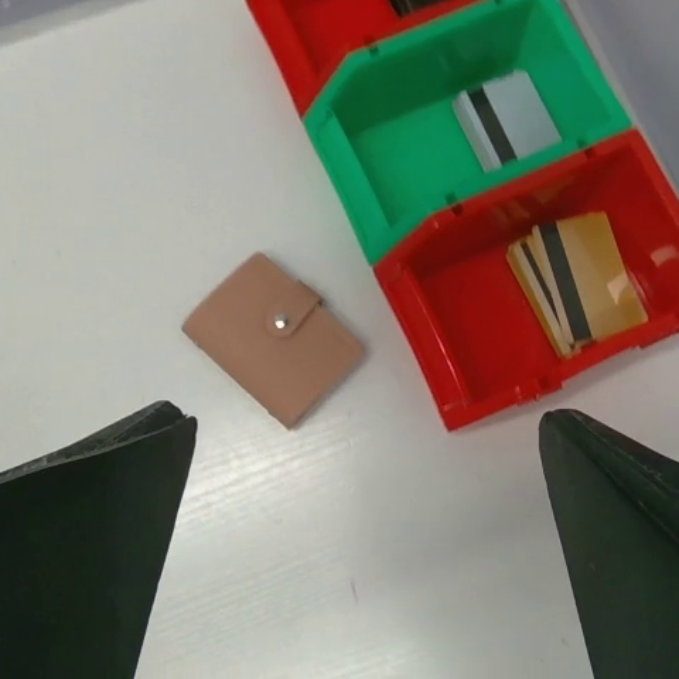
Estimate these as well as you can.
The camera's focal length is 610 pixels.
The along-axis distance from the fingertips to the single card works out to 32.3 cm.
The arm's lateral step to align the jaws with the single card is 9.7 cm to the right.
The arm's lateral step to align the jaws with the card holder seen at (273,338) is 6.6 cm to the left.
